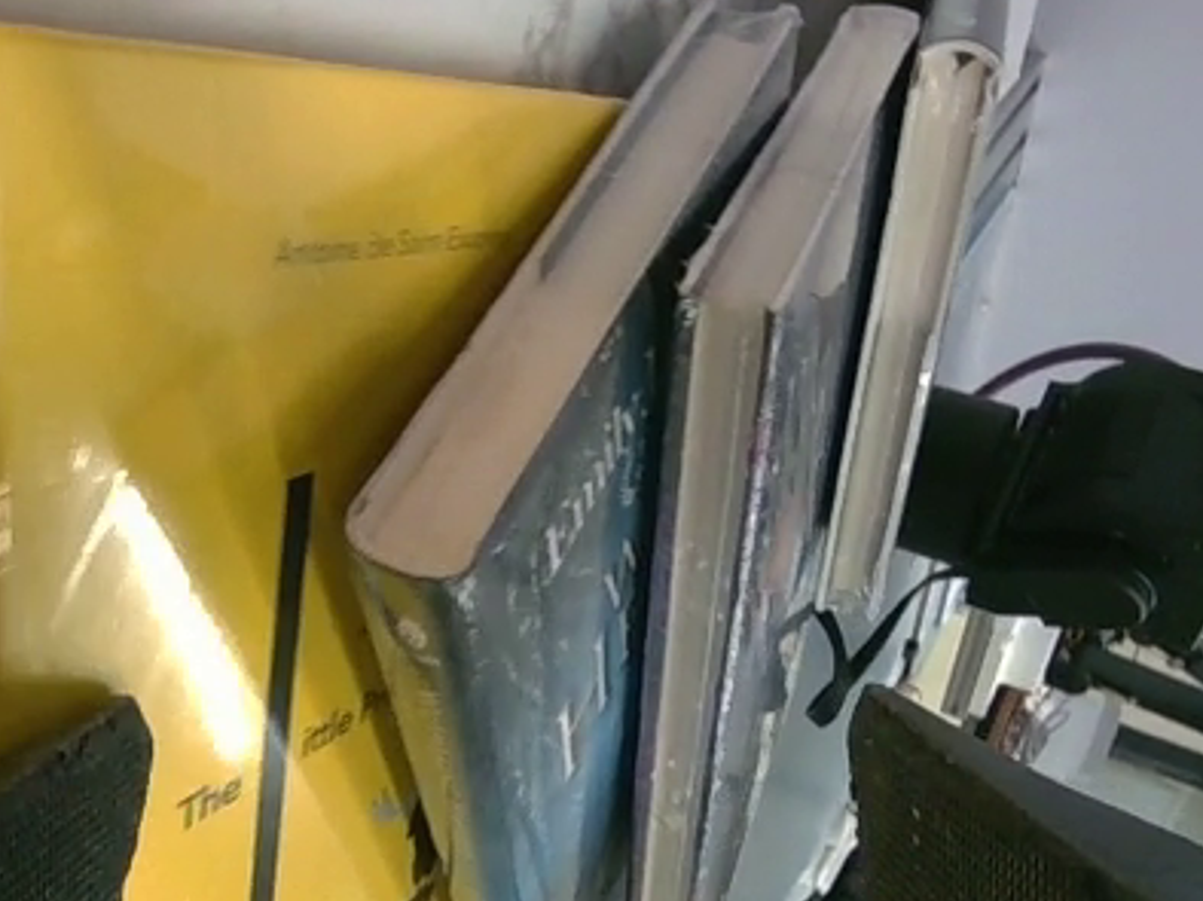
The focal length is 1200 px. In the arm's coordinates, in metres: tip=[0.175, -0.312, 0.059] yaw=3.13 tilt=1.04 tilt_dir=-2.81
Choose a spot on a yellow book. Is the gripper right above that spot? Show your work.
Yellow book: pixel (154, 288)
Going straight down, the gripper lands at: (250, 622)
Gap right in the picture ≈ -0.009 m
Gap up in the picture ≈ 0.051 m
Picture right, in the arm's axes = (cos(yaw), sin(yaw)) = (cos(3.13), sin(3.13)) = (-1.000, 0.012)
Picture up, in the arm's axes = (-sin(yaw), cos(yaw)) = (-0.012, -1.000)
Move = gap right × picture right + gap up × picture up = -0.009 × (-1.000, 0.012) + 0.051 × (-0.012, -1.000) = (0.008, -0.051) m
Goal = tip + move = (0.175, -0.312) + (0.008, -0.051) = (0.183, -0.363) m
Distance to move = √(0.008² + (-0.051)²) = 0.052 m
Lined up (within 0.02 m)? 0.052 ≥ 0.02, so no
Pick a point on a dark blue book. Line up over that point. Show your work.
Dark blue book: pixel (499, 532)
Going straight down, the gripper lands at: (250, 622)
Gap right in the picture ≈ 0.018 m
Gap up in the picture ≈ 0.014 m
Picture right, in the arm's axes = (cos(yaw), sin(yaw)) = (cos(3.13), sin(3.13)) = (-1.000, 0.012)
Picture up, in the arm's axes = (-sin(yaw), cos(yaw)) = (-0.012, -1.000)
Move = gap right × picture right + gap up × picture up = 0.018 × (-1.000, 0.012) + 0.014 × (-0.012, -1.000) = (-0.018, -0.014) m
Goal = tip + move = (0.175, -0.312) + (-0.018, -0.014) = (0.157, -0.326) m
Distance to move = √((-0.018)² + (-0.014)²) = 0.023 m
Already lined up (within 0.02 m)? 0.023 ≥ 0.02, so no
